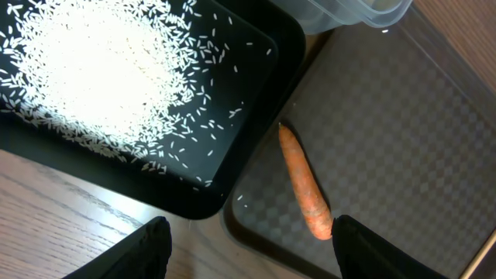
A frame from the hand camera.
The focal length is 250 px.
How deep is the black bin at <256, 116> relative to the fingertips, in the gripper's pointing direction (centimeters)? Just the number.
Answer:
15.4
